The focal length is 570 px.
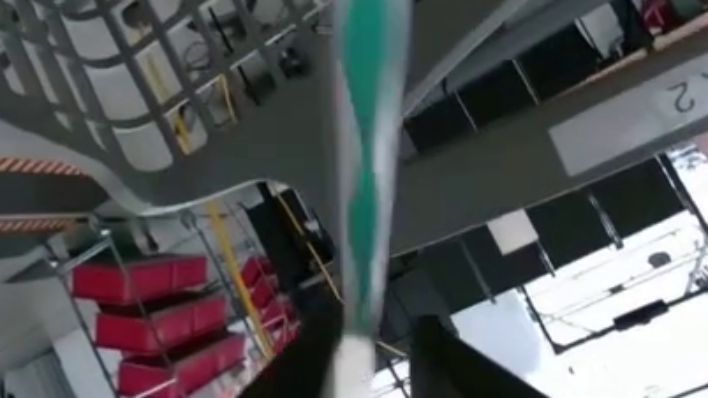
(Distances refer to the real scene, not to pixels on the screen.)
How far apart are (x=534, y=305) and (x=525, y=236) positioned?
78.2cm

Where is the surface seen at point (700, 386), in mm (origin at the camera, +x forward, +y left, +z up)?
(2882, -1710, -934)

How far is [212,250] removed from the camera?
13.600ft

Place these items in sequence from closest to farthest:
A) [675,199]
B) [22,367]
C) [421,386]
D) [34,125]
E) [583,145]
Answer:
[421,386] → [34,125] → [583,145] → [675,199] → [22,367]

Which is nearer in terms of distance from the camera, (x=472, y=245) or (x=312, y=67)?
(x=312, y=67)

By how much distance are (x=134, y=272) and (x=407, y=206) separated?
3.31 metres

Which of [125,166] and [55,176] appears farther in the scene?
[55,176]

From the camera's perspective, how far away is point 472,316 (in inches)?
120.91

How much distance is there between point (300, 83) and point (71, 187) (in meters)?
2.81

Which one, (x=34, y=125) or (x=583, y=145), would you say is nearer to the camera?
(x=34, y=125)

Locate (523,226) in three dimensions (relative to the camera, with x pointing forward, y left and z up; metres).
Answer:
(2.352, -0.680, -0.115)

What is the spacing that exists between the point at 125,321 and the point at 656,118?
333.1 cm

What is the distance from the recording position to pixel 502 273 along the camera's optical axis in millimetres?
2958

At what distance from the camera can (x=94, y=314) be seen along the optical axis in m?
3.19

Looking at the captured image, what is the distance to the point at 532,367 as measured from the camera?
9.990 feet

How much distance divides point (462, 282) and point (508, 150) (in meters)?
2.93

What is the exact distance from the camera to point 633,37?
232.6cm

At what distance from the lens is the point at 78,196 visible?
108.23 inches

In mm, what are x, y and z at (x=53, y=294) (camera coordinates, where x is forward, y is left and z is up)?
(3979, 2219, -706)

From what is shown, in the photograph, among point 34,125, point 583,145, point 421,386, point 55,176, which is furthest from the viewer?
point 55,176

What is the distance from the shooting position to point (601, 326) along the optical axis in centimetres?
290.0

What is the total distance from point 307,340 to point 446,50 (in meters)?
0.08

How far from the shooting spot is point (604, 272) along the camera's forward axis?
116.47 inches
